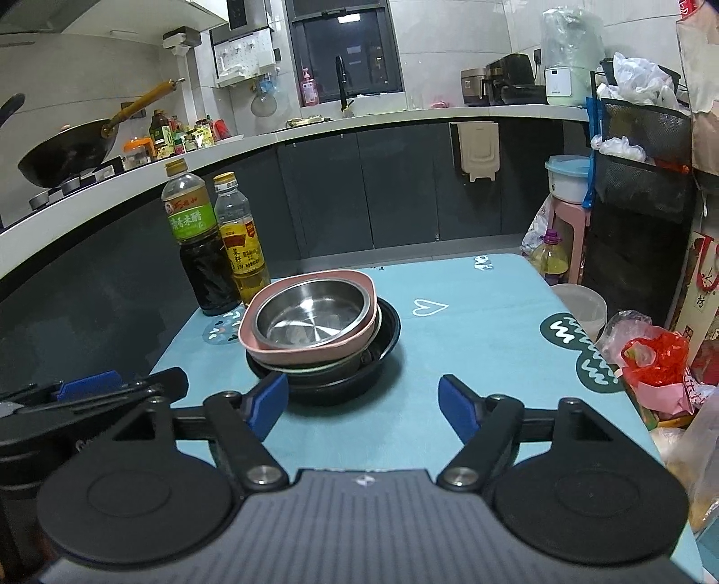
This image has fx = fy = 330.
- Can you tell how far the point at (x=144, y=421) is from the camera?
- roughly 7.4 centimetres
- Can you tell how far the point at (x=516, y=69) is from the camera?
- roughly 120.7 centimetres
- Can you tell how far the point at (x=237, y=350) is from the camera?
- roughly 42.9 centimetres
